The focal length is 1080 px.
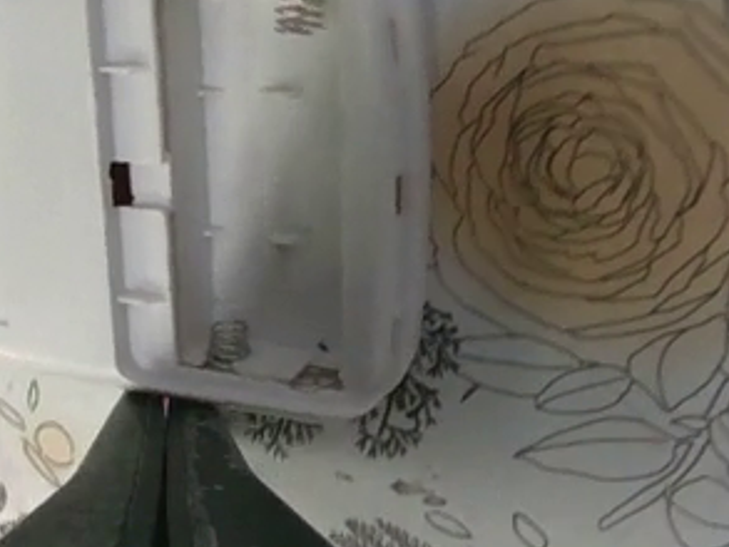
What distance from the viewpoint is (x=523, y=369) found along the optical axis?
5.21 inches

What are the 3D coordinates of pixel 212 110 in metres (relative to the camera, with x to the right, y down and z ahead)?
(-0.018, -0.019, 0.126)

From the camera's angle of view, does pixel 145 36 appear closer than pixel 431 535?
Yes

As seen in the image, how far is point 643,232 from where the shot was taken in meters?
0.12

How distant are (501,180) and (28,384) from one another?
8.0 cm

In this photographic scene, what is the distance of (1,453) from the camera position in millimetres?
167

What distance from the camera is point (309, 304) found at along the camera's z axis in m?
0.13

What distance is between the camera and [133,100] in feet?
0.41

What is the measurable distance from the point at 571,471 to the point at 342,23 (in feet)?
0.20

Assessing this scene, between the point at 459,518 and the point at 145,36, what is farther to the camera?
the point at 459,518

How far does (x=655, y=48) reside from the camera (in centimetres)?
11.7

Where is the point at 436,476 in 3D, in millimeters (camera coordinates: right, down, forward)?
(8, 26, 141)

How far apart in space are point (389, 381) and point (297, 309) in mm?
14

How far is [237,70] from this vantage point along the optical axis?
0.406 feet

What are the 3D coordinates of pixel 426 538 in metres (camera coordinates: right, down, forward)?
(0.007, 0.035, 0.144)

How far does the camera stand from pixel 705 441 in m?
0.13

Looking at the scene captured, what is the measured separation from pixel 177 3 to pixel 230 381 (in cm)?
4.6

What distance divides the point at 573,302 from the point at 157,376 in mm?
51

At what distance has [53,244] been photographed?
13.1 cm
